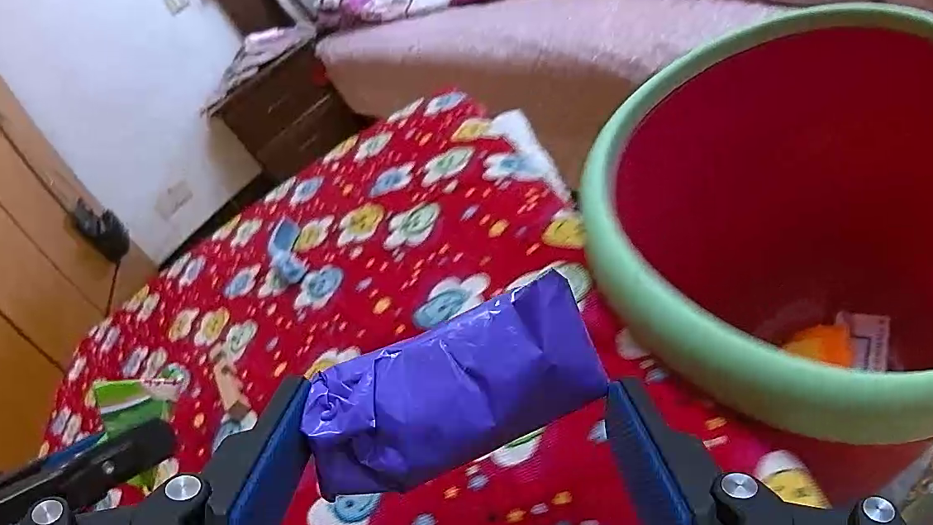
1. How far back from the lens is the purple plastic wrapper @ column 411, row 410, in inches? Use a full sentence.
In camera coordinates, the purple plastic wrapper @ column 411, row 410 has a depth of 4.2 in.
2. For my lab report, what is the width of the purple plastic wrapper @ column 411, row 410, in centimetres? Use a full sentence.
The estimated width of the purple plastic wrapper @ column 411, row 410 is 3.0 cm.
